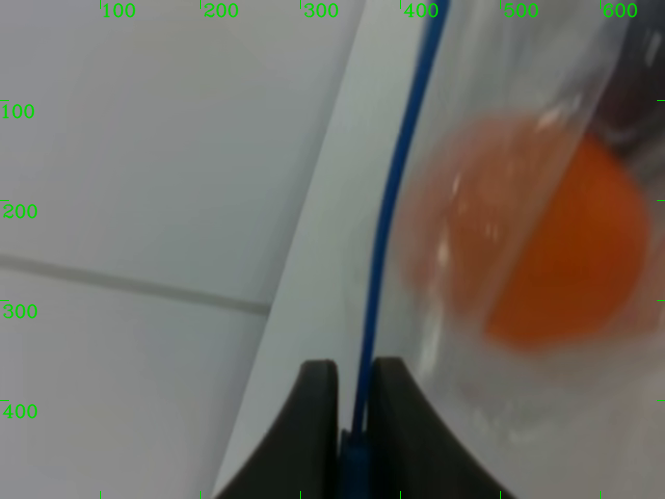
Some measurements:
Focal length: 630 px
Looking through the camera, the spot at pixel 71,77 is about 398 mm away.
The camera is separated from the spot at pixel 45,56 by 396 mm.
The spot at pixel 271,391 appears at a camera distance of 378 mm.
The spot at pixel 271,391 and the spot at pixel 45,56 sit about 249 mm from each other.
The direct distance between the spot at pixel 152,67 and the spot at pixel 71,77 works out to 50 mm.
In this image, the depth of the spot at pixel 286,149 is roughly 414 mm.
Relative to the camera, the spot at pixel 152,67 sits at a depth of 404 mm.
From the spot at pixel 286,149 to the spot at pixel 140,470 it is 225 mm.
